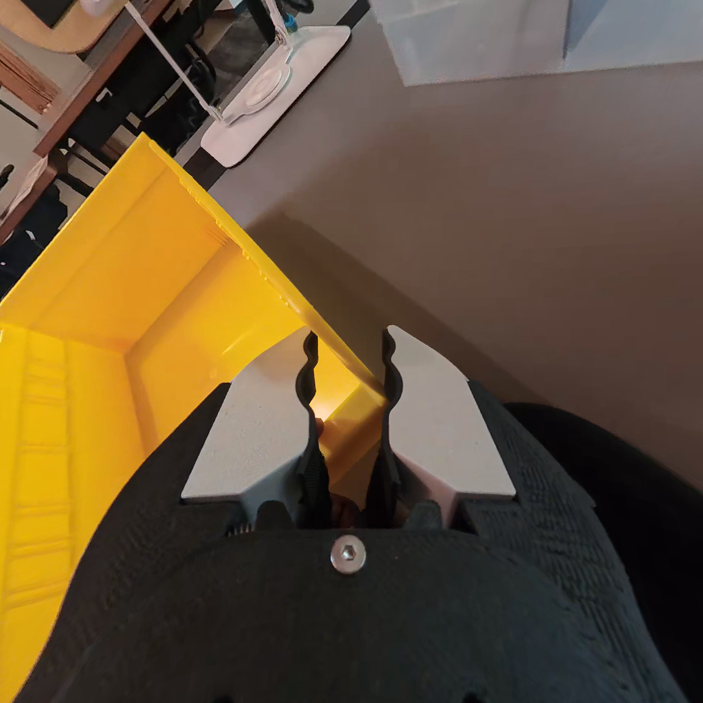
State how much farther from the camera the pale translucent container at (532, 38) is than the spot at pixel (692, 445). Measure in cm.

~8 centimetres

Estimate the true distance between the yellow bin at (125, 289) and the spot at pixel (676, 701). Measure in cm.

~38 centimetres

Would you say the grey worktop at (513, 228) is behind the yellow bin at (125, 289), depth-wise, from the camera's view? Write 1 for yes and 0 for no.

0

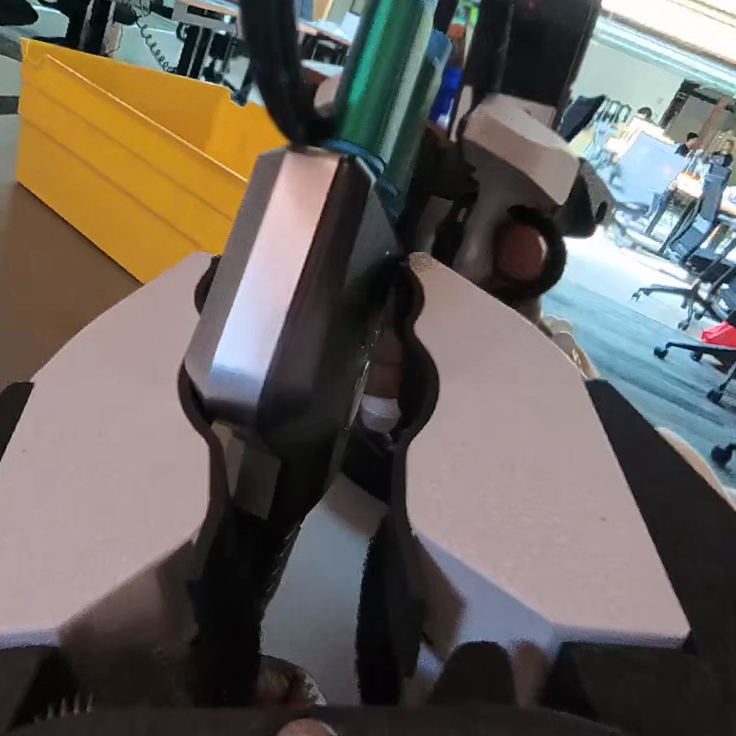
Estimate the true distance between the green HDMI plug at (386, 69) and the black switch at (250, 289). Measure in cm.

~4 centimetres

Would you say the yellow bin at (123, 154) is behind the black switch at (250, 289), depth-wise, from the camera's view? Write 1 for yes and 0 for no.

1

